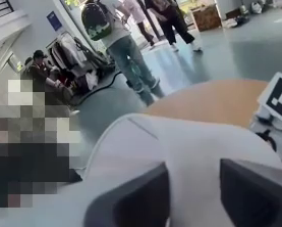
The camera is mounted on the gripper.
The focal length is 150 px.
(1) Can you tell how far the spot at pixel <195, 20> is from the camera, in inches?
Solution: 102.1
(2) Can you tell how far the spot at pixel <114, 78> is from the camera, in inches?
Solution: 133.9
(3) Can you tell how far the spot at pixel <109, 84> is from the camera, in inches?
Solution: 130.6
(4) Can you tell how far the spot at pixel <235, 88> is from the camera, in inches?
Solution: 20.7
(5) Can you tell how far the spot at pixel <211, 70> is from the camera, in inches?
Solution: 69.8
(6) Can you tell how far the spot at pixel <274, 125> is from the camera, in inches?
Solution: 7.5
